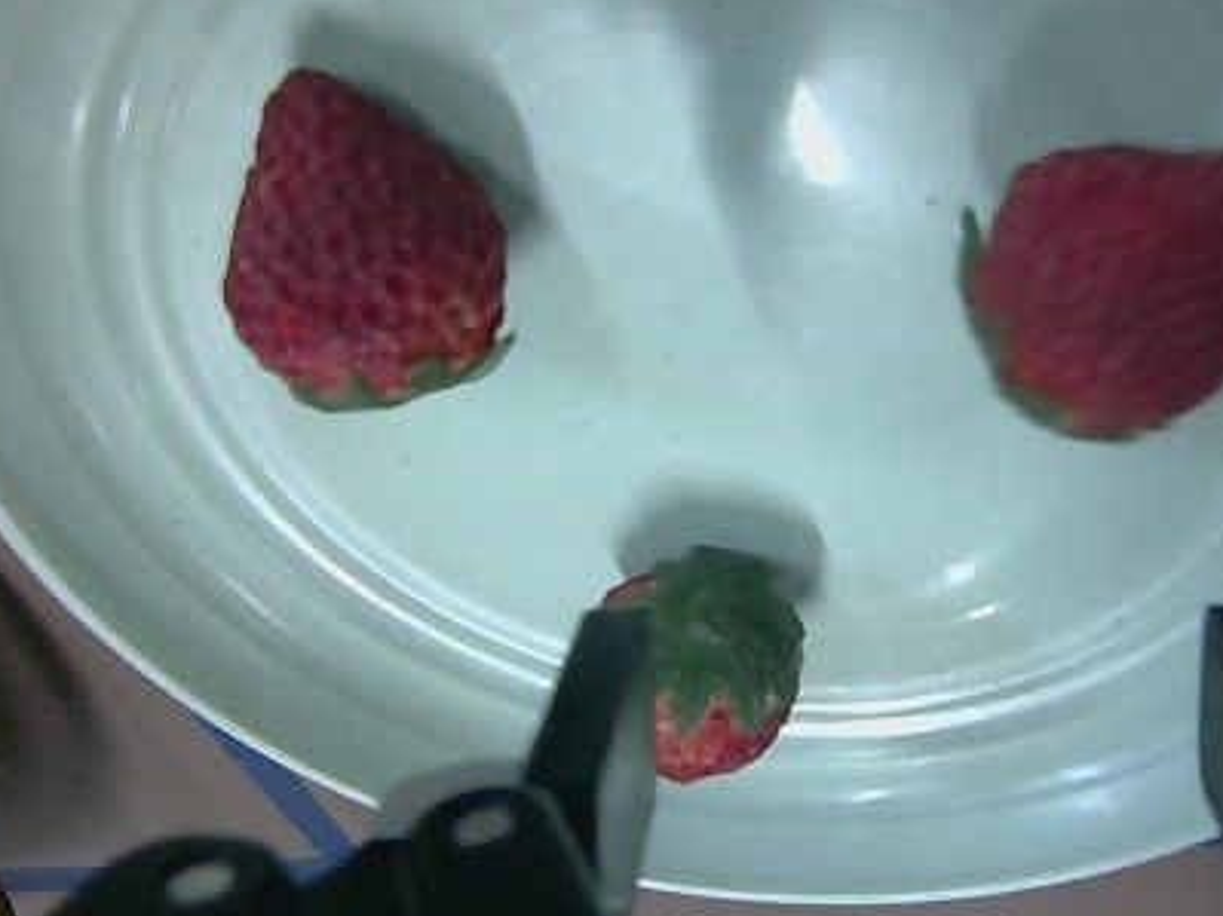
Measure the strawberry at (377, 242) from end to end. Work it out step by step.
Real size ≈ 3.2 cm
Endpoints: (336, 407), (406, 128)
Apparent size = √((406 - 336)² + (407 - 128)²) = 288 px
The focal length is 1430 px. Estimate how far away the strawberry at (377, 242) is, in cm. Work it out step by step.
Distance = focal length · real size / apparent size = 1430 · 3.2 / 288 = 15.9 cm
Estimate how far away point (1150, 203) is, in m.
0.15
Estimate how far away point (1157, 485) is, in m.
0.19
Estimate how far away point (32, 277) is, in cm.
17.1
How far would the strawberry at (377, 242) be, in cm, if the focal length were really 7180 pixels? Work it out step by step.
Distance = focal length · real size / apparent size = 7180 · 3.2 / 288 = 79.8 cm
